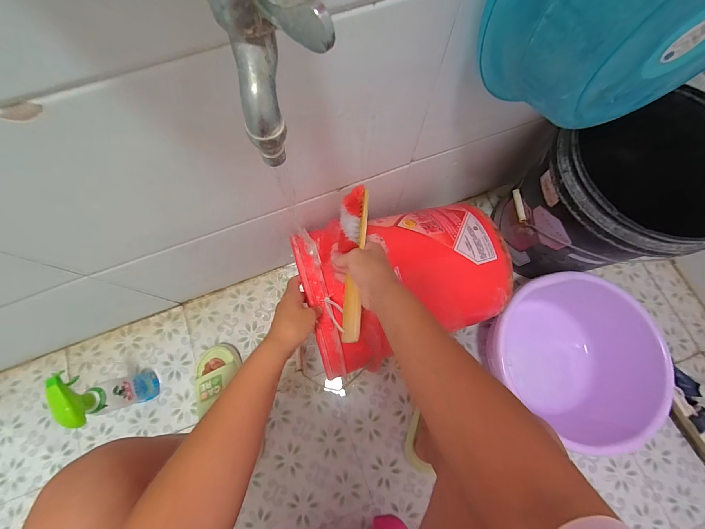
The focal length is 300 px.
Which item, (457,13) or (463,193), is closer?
(457,13)

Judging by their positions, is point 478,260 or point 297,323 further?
point 478,260

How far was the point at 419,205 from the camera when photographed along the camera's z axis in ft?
2.59

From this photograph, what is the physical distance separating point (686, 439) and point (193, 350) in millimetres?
1229

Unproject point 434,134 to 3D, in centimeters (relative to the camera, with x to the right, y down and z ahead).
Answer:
(14.1, -22.4, 51.8)

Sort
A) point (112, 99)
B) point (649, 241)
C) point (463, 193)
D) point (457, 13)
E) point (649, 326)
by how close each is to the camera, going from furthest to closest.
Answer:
1. point (463, 193)
2. point (649, 326)
3. point (649, 241)
4. point (457, 13)
5. point (112, 99)

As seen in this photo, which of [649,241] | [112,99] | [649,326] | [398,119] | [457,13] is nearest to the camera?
[112,99]

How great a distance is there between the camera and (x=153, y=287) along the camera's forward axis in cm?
69.9

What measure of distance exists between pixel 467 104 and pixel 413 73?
13.7 centimetres

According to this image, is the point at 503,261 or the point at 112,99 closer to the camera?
the point at 112,99

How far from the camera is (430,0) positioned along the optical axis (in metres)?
0.29

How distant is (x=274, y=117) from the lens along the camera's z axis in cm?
16.1

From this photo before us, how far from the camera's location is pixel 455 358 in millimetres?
273

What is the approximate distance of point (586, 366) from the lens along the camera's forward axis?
2.413ft

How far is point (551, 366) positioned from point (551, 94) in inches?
27.47

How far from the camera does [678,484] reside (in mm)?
707

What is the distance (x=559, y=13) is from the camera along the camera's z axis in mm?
250

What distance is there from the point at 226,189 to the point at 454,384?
0.39 metres

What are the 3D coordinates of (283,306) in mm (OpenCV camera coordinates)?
(-95, 58, 413)

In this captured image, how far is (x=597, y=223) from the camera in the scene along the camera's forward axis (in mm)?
504

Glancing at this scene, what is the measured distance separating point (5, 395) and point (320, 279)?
0.92 m

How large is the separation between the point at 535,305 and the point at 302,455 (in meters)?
0.68

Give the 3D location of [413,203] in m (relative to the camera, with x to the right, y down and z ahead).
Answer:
(0.156, -0.155, 0.766)
